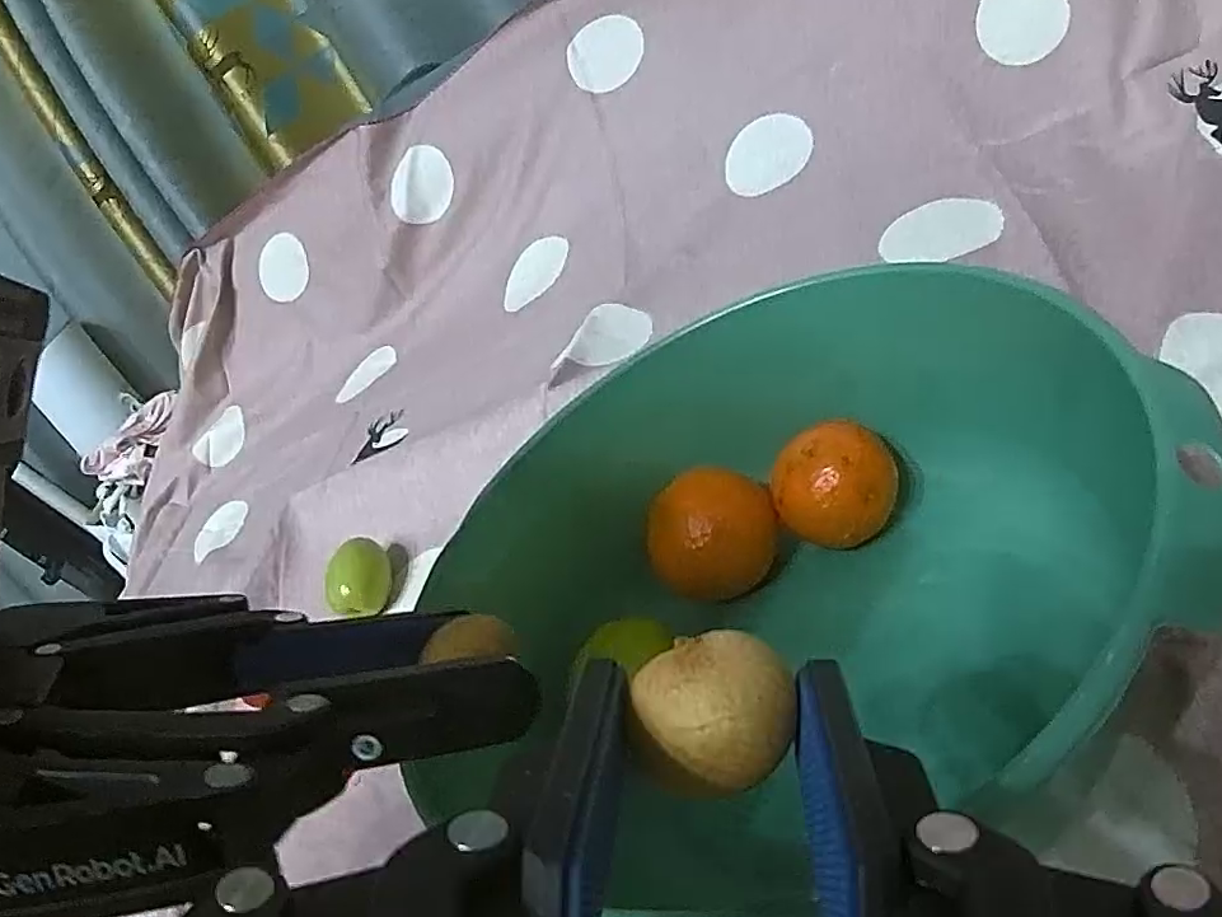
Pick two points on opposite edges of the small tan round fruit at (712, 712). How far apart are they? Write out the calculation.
Real span ≈ 2.4 cm
Edges: (710, 633), (716, 795)
Span in pixels = √((716 − 710)² + (795 − 633)²) = 162 px
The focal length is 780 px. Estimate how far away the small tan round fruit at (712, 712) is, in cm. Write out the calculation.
Depth = focal length × real span / span in pixels = 780 × 2.4 / 162 = 11.6 cm
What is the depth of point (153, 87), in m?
0.840
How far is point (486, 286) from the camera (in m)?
0.620
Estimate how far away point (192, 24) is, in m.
0.780
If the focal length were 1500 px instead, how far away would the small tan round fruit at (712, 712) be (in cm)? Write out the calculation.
Depth = focal length × real span / span in pixels = 1500 × 2.4 / 162 = 22.2 cm
